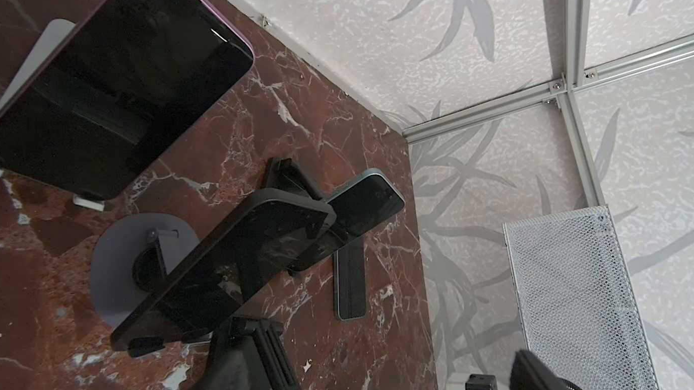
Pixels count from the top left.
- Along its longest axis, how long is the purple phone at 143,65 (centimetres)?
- It measures roughly 14.4 centimeters.
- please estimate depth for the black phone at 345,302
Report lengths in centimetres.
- The depth is 47.2 centimeters.
